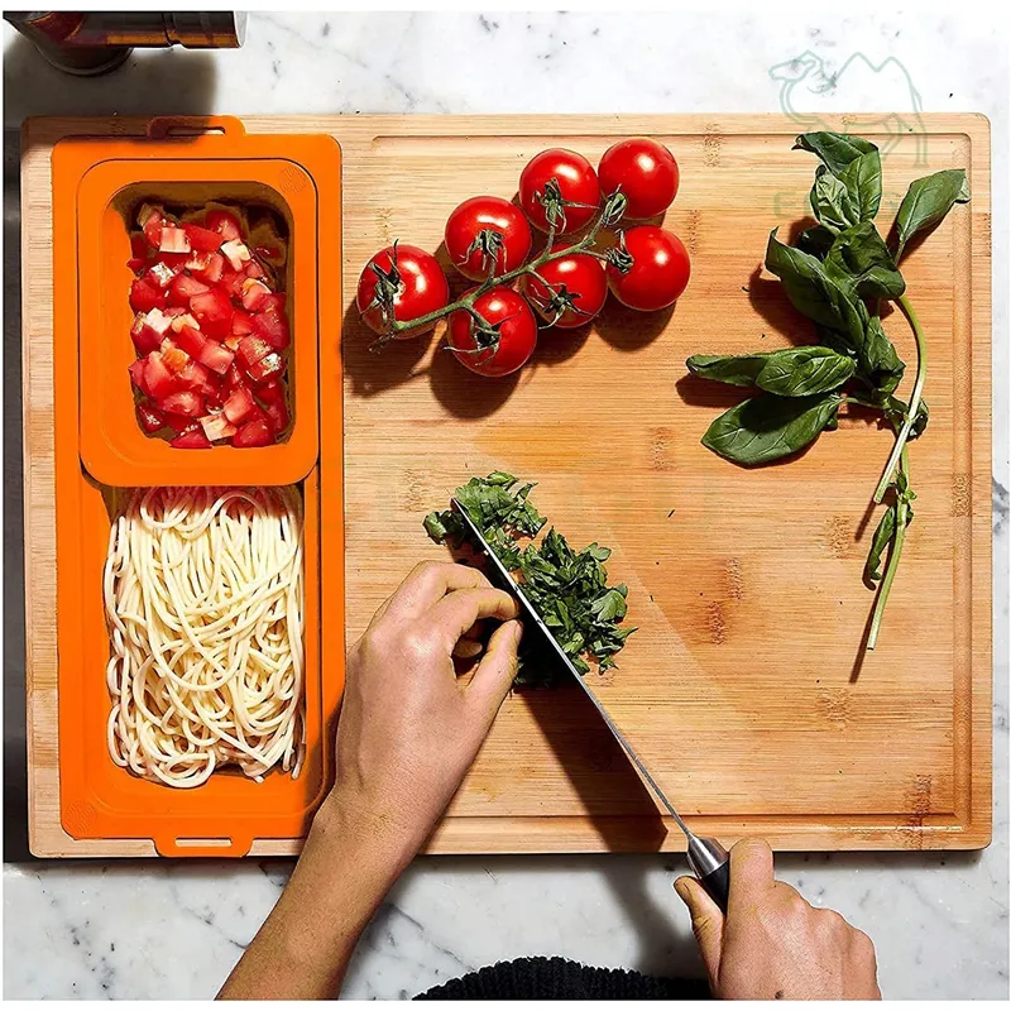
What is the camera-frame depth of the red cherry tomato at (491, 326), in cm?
61.2
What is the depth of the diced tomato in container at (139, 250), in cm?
65.1
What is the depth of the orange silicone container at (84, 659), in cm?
63.7
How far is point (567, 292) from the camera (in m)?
0.615
